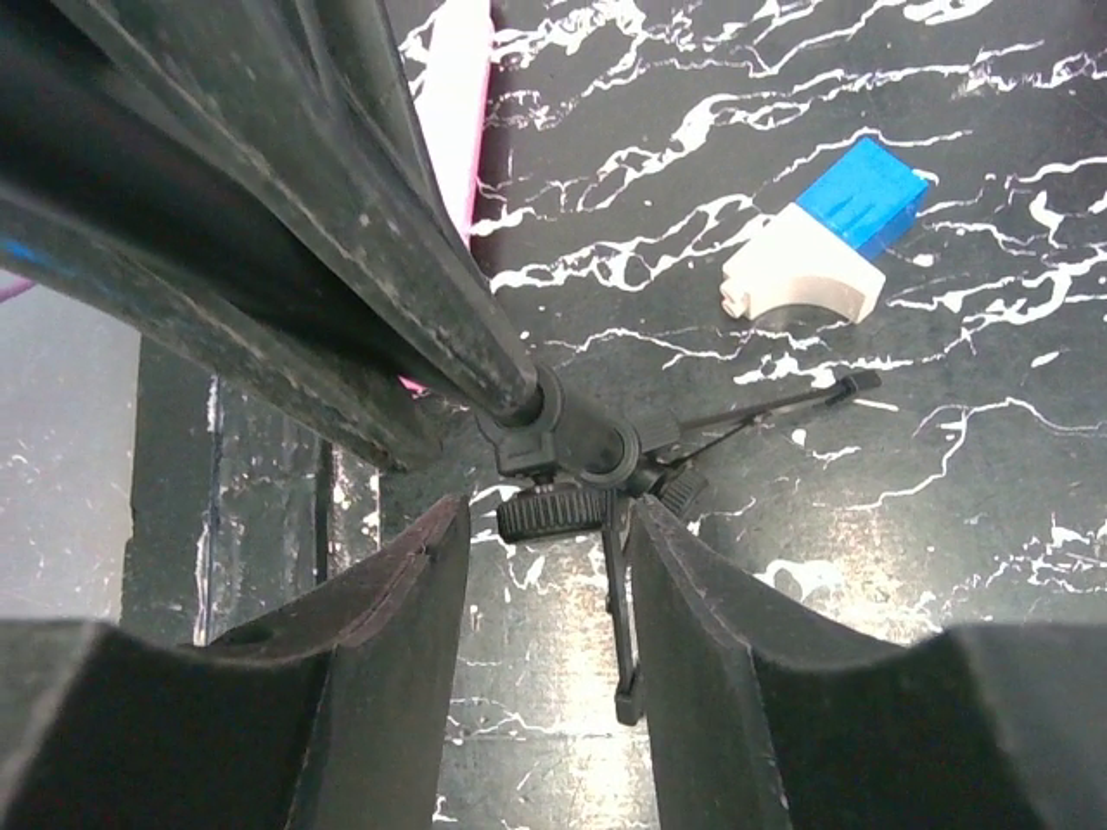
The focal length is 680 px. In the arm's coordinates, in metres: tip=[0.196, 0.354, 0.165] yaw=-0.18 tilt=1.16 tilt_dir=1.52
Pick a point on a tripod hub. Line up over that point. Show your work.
Tripod hub: pixel (563, 455)
Where the gripper would land: (547, 512)
Gap right in the picture ≈ 0.009 m
Gap up in the picture ≈ 0.009 m
Picture right, in the arm's axes = (cos(yaw), sin(yaw)) = (cos(-0.18), sin(-0.18)) = (0.984, -0.179)
Picture up, in the arm's axes = (-sin(yaw), cos(yaw)) = (0.179, 0.984)
Move = gap right × picture right + gap up × picture up = 0.009 × (0.984, -0.179) + 0.009 × (0.179, 0.984) = (0.010, 0.007) m
Target = tip + move = (0.196, 0.354) + (0.010, 0.007) = (0.206, 0.361) m
Distance to move = √(0.010² + 0.007²) = 0.012 m
Lined up before moving (within 0.02 m)? 0.012 < 0.02, so yes
